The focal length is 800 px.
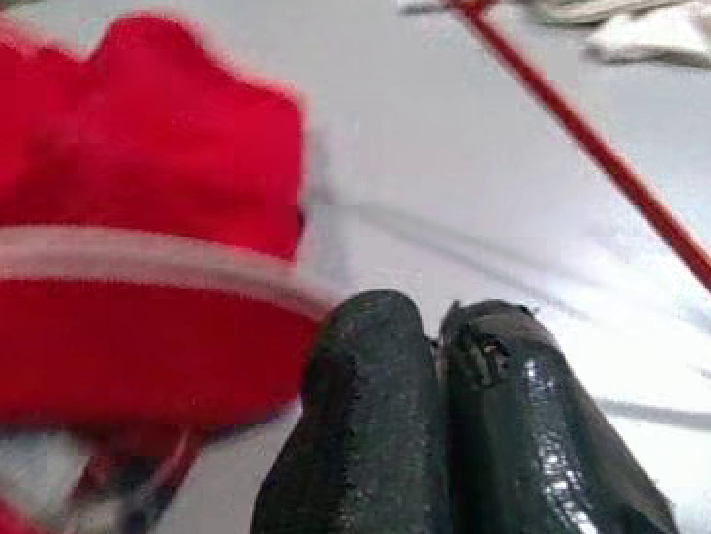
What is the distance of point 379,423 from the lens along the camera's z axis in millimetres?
67

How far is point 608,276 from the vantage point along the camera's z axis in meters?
0.313

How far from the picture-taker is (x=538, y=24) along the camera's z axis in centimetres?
54.6

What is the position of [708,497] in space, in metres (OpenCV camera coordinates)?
(0.103, 0.067, 0.230)

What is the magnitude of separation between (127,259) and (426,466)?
163mm

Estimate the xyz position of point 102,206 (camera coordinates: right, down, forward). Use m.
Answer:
(-0.076, -0.018, 0.240)

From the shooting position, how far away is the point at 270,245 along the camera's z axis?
287 millimetres

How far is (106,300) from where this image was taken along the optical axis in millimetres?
209

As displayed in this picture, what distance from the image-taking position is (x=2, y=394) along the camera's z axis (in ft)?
0.629

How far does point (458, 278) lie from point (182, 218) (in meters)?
0.120

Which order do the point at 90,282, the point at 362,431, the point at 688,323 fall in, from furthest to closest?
1. the point at 688,323
2. the point at 90,282
3. the point at 362,431

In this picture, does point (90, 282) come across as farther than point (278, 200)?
No

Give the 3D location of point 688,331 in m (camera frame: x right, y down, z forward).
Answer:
(0.120, 0.023, 0.283)

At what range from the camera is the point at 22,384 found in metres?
0.195

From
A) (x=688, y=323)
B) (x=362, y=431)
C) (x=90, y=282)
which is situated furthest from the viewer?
(x=688, y=323)

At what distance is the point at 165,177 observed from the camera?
0.262 meters

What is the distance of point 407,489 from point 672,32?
508 millimetres

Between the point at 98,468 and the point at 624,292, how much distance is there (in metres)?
0.199

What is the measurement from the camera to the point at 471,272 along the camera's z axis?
0.329 meters

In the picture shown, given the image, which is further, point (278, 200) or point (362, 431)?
point (278, 200)

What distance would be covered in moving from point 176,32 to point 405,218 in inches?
5.67
